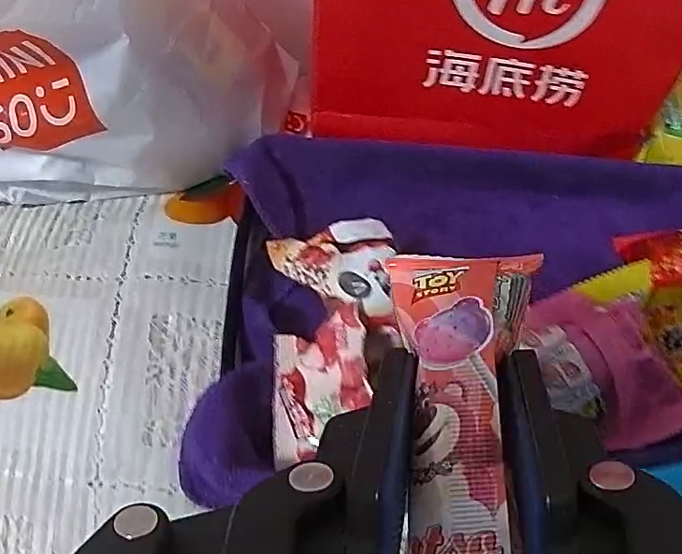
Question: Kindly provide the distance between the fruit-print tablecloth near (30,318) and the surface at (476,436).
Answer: 29.7 centimetres

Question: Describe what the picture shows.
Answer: A black gripper holds a pink Toy Story candy packet above a purple cloth-lined container of colorful snack packets, with a white plastic bag and a red item with Chinese writing behind it on a fruit-print tablecloth.

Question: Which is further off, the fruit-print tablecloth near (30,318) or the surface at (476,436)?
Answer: the fruit-print tablecloth near (30,318)

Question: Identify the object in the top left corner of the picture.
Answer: It is a white plastic bag with an orange-red logo on it.

